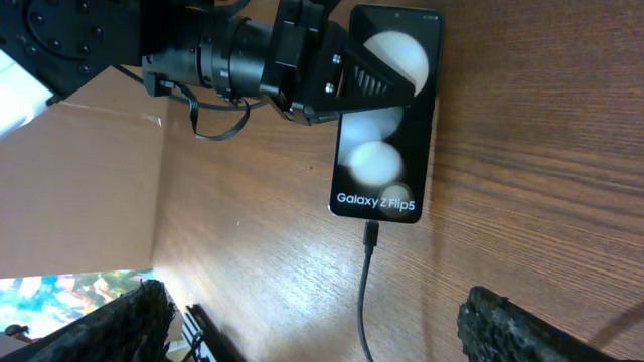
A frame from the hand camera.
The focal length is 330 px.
side offset from the fingertips to the phone	Right: 5 cm
fingers to the phone forward along the gripper's pointing direction	17 cm
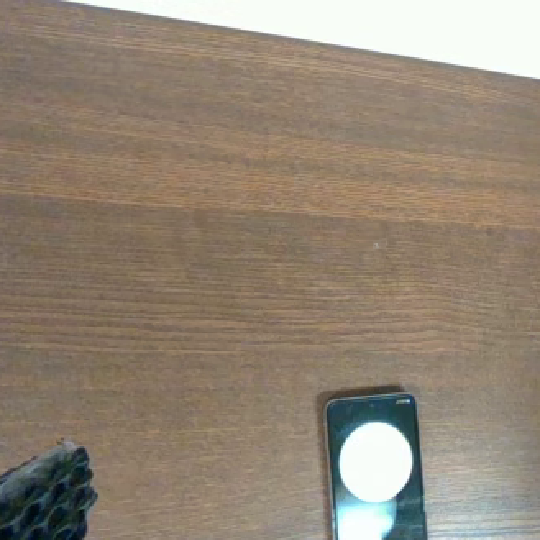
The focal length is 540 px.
fingers to the phone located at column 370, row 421 forward along the gripper's pointing direction	24 cm
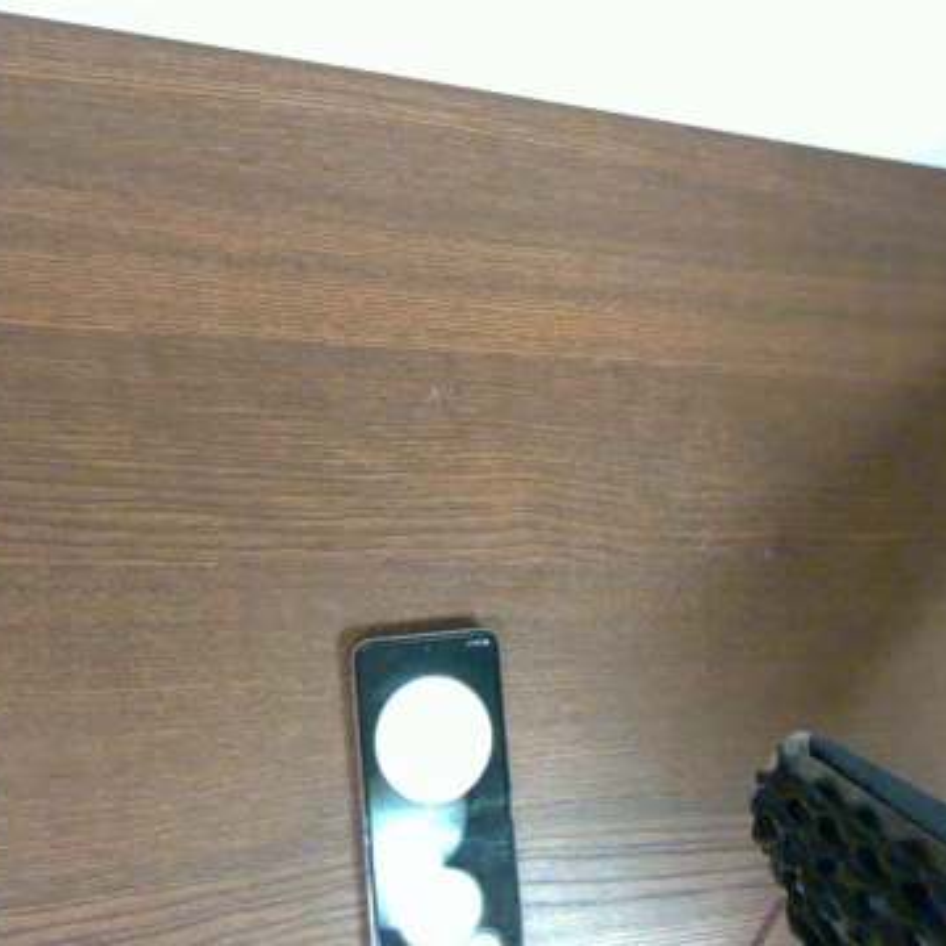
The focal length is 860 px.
fingers to the phone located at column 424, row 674 forward along the gripper's pointing direction	24 cm
